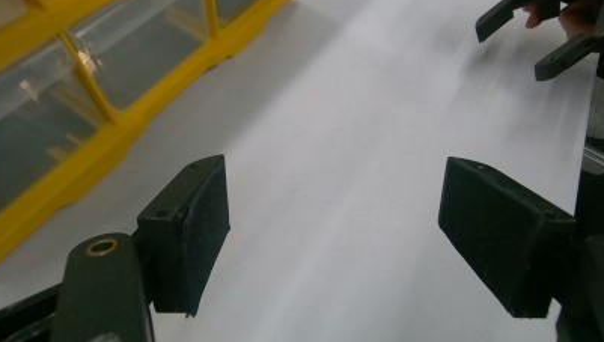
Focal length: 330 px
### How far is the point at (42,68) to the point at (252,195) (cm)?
roughly 15.1 cm

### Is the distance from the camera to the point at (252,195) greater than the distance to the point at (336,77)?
no

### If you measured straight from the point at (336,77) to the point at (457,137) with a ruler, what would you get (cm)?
roughly 13.2 cm

